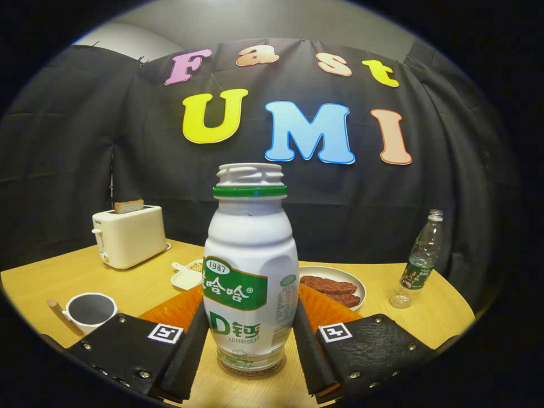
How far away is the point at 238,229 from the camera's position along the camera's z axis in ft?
0.266

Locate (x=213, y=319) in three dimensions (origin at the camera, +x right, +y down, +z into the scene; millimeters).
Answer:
(-33, 79, 87)

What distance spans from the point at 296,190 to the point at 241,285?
638 millimetres

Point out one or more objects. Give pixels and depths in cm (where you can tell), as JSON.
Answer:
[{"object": "cream toaster", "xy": [130, 234], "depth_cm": 38.2}, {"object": "thin round brownish disc", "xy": [251, 371]}, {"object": "white bottle", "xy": [251, 272], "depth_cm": 7.7}, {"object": "clear plastic water bottle", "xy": [421, 258]}, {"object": "white cup", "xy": [90, 311]}, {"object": "small white dish", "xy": [188, 276], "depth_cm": 36.9}]

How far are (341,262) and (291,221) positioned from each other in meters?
0.290

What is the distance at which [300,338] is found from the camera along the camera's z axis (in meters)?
0.076

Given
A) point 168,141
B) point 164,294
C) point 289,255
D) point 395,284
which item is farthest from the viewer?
point 168,141

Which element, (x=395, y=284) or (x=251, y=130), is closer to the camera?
(x=395, y=284)

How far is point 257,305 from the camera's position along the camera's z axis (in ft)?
0.257

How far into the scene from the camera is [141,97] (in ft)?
2.468

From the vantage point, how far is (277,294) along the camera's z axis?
3.28 inches

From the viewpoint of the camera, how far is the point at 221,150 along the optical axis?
0.724 meters

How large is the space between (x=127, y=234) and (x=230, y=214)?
0.462 meters

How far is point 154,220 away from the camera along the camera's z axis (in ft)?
1.594

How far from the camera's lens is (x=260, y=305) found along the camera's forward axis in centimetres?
7.9

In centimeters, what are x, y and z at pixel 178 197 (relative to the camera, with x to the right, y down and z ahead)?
(-41.7, -3.7, 76.1)

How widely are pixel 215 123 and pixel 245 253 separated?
32.06 inches

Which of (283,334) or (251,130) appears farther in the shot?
(251,130)
